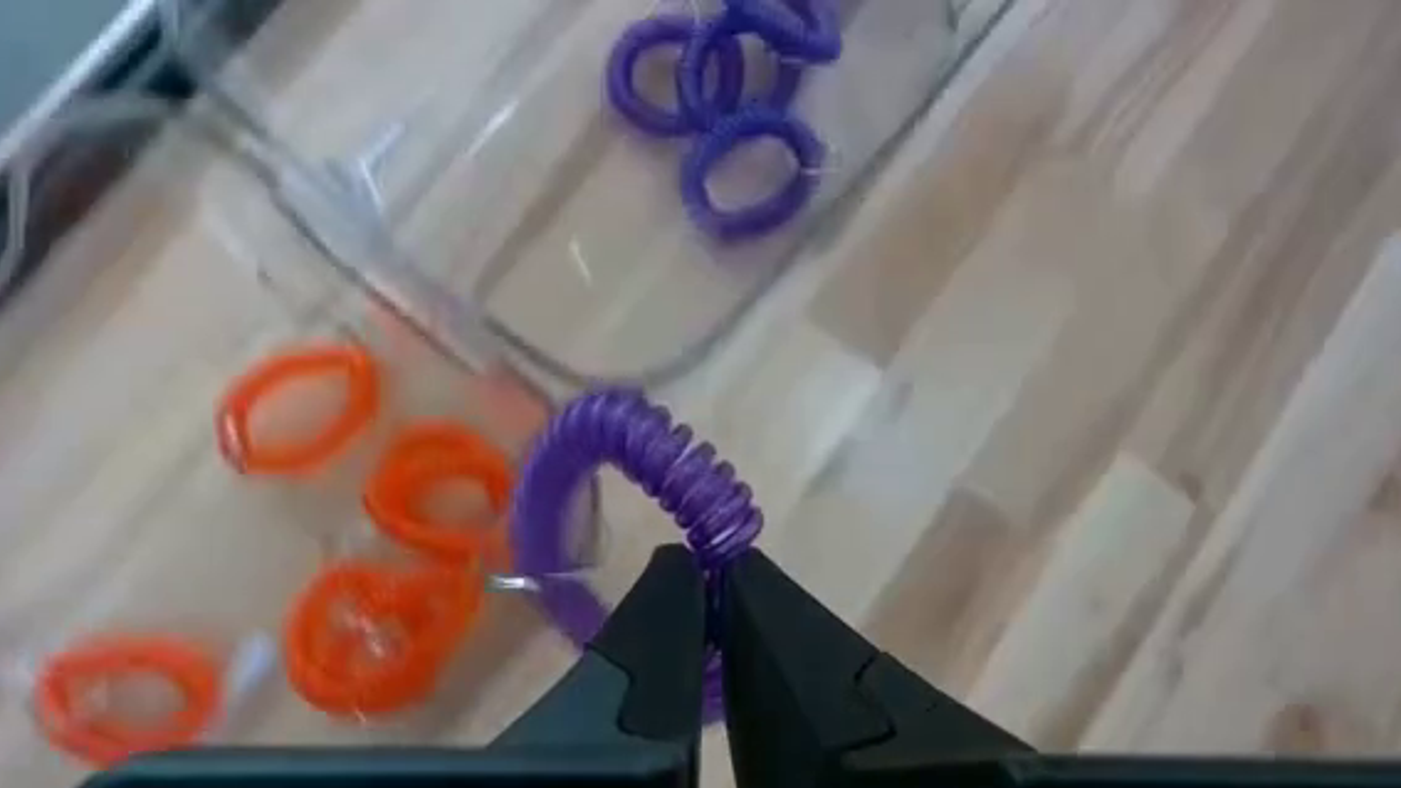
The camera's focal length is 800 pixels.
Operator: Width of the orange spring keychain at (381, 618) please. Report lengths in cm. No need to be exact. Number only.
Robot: 6
